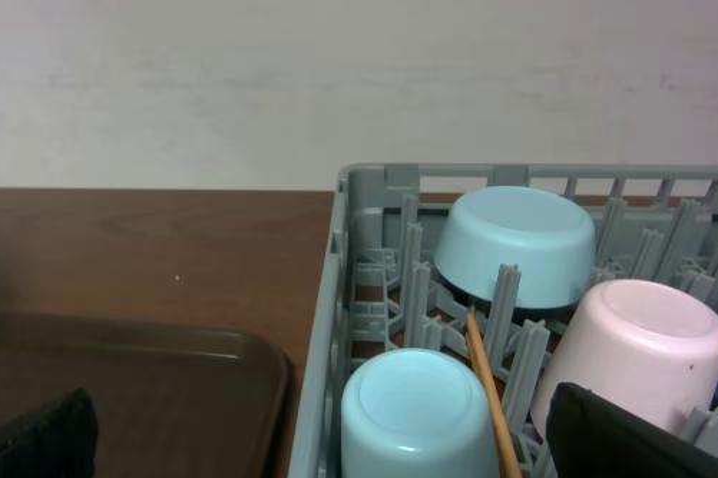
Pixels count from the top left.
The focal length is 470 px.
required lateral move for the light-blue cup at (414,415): right
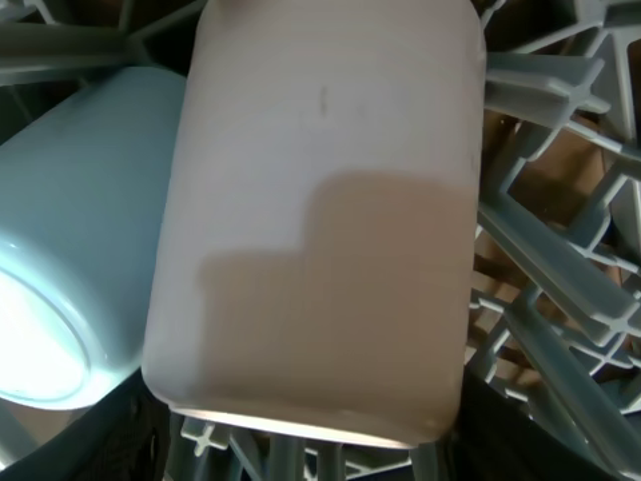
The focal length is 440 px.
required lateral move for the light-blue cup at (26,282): left
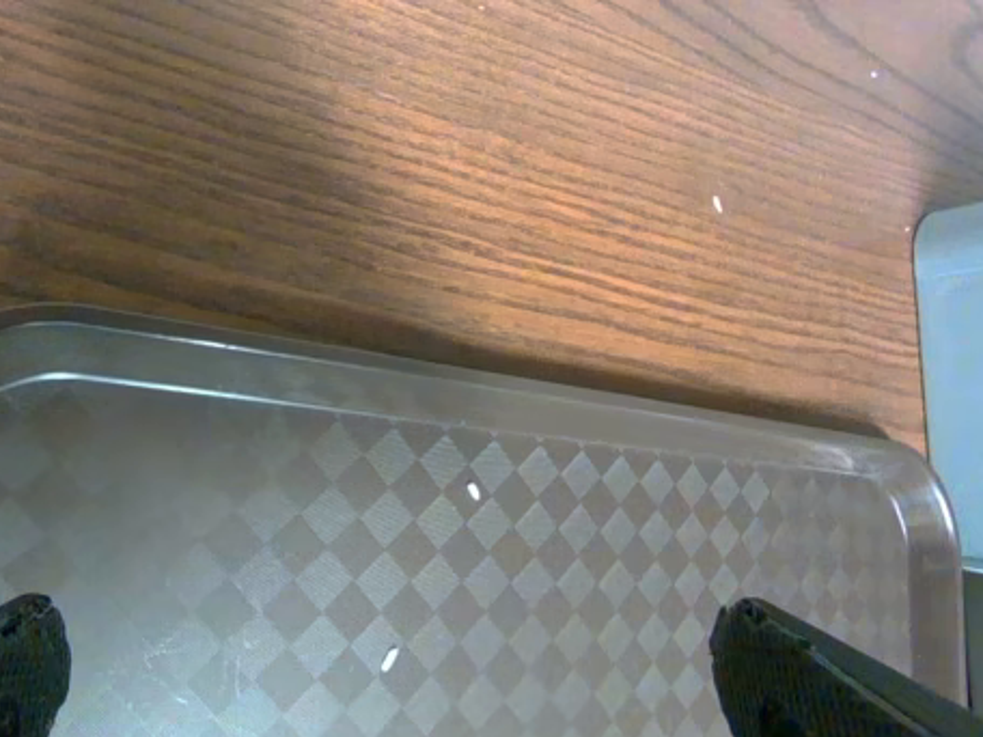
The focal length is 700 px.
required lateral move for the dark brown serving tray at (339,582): left
